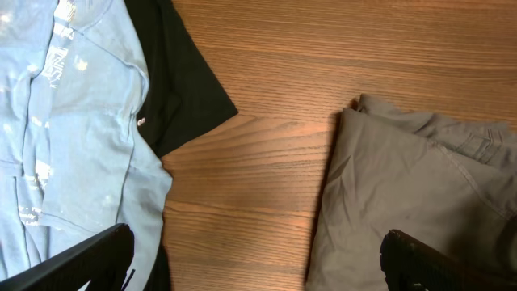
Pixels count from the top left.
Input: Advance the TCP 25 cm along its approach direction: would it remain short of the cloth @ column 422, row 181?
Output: No.
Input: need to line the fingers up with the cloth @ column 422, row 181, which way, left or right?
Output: Right.
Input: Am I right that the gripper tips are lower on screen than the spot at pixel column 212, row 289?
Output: No.
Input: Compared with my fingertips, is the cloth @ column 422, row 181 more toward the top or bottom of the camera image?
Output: Top.
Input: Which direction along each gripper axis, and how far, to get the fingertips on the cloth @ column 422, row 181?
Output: 20.0 cm to the right, 10.7 cm down, 19.7 cm forward.
